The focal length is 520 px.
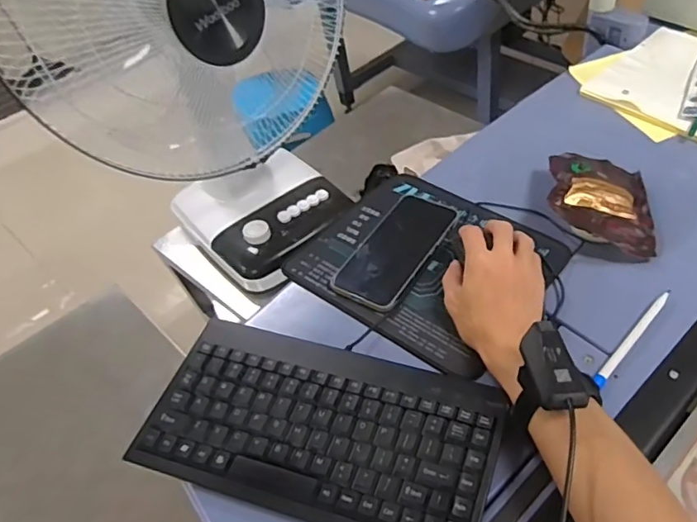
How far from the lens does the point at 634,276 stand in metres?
0.499

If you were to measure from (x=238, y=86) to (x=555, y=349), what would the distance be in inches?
25.90

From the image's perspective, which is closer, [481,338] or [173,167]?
[481,338]

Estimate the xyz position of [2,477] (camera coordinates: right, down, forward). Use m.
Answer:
(-0.476, 0.309, 0.788)

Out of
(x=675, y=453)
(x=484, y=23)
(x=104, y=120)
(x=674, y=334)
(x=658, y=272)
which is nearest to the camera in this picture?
(x=675, y=453)

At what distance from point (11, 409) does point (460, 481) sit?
2.464 feet

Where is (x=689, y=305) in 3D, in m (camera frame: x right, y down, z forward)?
(0.335, 0.042, 0.463)

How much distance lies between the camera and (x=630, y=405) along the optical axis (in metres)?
0.410

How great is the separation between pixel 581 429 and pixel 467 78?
2.357m

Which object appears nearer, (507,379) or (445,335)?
(507,379)

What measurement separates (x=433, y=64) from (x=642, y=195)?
2.041 meters

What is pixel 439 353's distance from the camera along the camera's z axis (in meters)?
0.480

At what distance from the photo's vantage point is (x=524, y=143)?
2.201 feet

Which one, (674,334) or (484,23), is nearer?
(674,334)

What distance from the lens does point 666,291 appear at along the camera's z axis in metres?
0.475

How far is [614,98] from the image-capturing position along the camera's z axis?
692 millimetres

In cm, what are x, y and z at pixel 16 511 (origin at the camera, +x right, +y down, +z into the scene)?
(-43.5, 33.9, 74.1)

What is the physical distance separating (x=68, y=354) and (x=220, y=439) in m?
0.578

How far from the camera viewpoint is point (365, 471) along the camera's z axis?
1.293 ft

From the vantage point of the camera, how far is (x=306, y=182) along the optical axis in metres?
1.033

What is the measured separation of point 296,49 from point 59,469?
0.690 metres

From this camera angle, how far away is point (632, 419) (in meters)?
0.400

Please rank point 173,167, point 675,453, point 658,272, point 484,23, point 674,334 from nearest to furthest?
point 675,453 < point 674,334 < point 658,272 < point 173,167 < point 484,23
